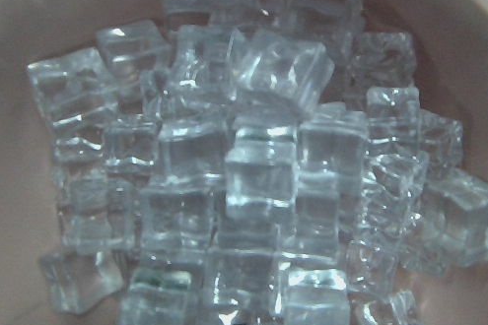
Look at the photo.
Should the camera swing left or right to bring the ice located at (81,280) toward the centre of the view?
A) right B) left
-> B
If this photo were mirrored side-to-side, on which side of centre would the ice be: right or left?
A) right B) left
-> A
